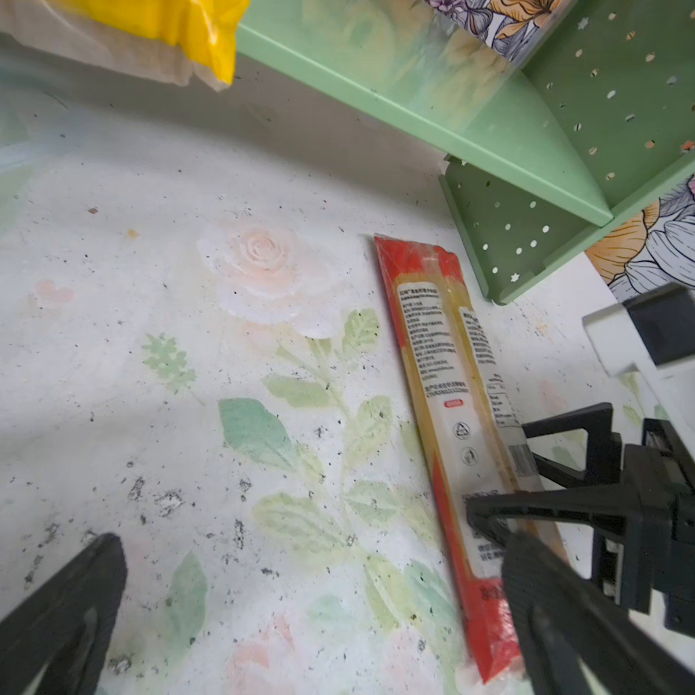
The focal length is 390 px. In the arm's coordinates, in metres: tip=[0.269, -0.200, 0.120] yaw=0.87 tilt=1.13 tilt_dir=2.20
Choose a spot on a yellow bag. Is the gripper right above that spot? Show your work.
Yellow bag: at (197, 25)
Where the gripper would land: (202, 592)
Offset right in the image ≈ -0.056 m
Offset up in the image ≈ 0.106 m
Image right, in the arm's axes = (cos(yaw), sin(yaw)) = (cos(0.87), sin(0.87)) = (0.645, 0.764)
Image up, in the arm's axes = (-sin(yaw), cos(yaw)) = (-0.764, 0.645)
Move = offset right · image right + offset up · image up = -0.056 · (0.645, 0.764) + 0.106 · (-0.764, 0.645) = (-0.117, 0.026) m
New position = tip + move = (0.269, -0.200) + (-0.117, 0.026) = (0.152, -0.174) m
Distance to move = √((-0.117)² + 0.026²) = 0.120 m
Lined up (within 0.02 m)? 0.120 ≥ 0.02, so no
